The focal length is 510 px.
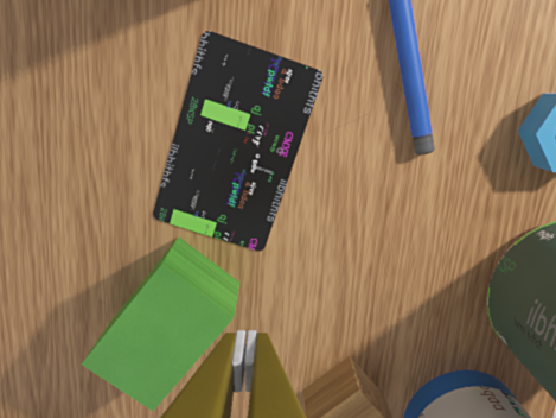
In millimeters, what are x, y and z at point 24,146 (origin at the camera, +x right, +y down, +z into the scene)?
(-112, -27, 230)

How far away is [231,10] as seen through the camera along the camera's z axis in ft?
0.715

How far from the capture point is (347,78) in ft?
0.738

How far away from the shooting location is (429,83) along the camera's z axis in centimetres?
22.6

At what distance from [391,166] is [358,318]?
3.00 inches

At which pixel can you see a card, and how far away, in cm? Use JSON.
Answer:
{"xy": [236, 140], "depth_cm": 23.0}

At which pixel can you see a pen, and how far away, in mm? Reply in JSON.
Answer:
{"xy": [409, 58], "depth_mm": 215}

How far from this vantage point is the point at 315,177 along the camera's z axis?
9.24 inches

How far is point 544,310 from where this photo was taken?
19.6 cm

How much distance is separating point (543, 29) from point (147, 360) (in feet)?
0.715

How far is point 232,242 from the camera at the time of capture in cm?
24.1

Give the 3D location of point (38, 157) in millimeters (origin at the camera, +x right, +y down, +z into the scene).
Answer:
(-106, -23, 232)

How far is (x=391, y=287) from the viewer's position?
248 mm

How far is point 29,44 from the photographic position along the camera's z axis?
0.724ft

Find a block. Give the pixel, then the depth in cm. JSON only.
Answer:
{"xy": [165, 325], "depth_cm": 20.8}
